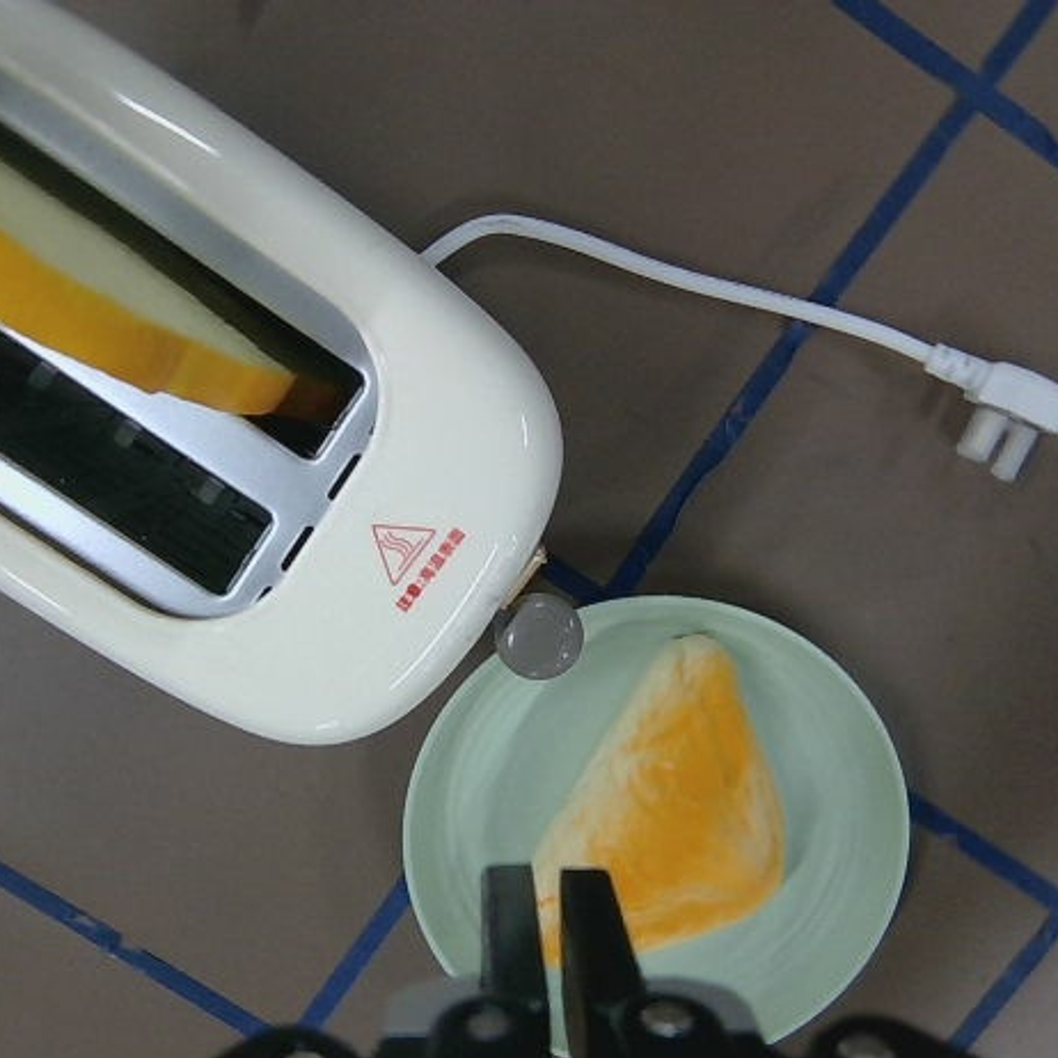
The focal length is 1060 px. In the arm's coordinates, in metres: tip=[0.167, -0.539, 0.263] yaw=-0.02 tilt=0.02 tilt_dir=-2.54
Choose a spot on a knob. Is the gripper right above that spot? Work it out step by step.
Knob: at (537, 640)
Spot straight below the gripper: (507, 627)
Offset right in the picture ≈ 0.006 m
Offset up in the picture ≈ 0.021 m
Picture right, in the arm's axes = (cos(yaw), sin(yaw)) = (cos(-0.02), sin(-0.02)) = (1.000, -0.020)
Picture up, in the arm's axes = (-sin(yaw), cos(yaw)) = (0.020, 1.000)
Move = offset right × picture right + offset up × picture up = 0.006 × (1.000, -0.020) + 0.021 × (0.020, 1.000) = (0.006, 0.021) m
Goal = tip + move = (0.167, -0.539) + (0.006, 0.021) = (0.173, -0.518) m
Distance to move = √(0.006² + 0.021²) = 0.022 m
Lined up (within 0.02 m)? 0.022 ≥ 0.02, so no
